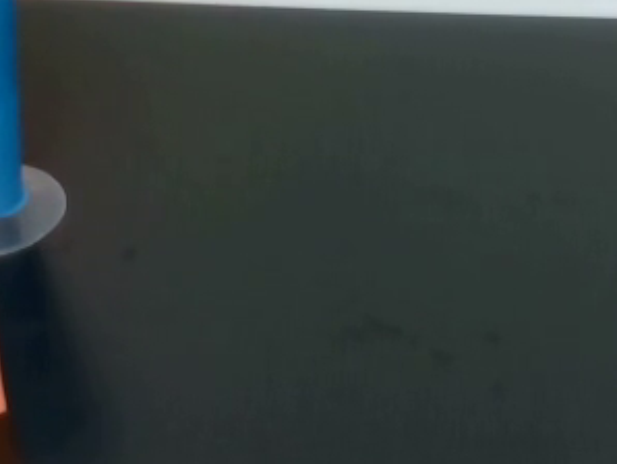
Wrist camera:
> Tell me how far into the scene the point at (261, 38) sits, measured from the camera. Use centimeters. Format: JSON
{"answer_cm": 57.9}
> Quick one: depth of the point at (560, 284) (centimeters)? Format: JSON
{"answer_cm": 44.2}
> Nearer to camera: the point at (442, 19), or the point at (77, 311)? Format: JSON
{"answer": "point at (77, 311)"}
> At what distance from the camera does the point at (247, 48) appear (centimeters)? Format: JSON
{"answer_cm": 57.3}
> Let me know the depth of the point at (272, 25). Use centimeters. Format: JSON
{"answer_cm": 58.7}
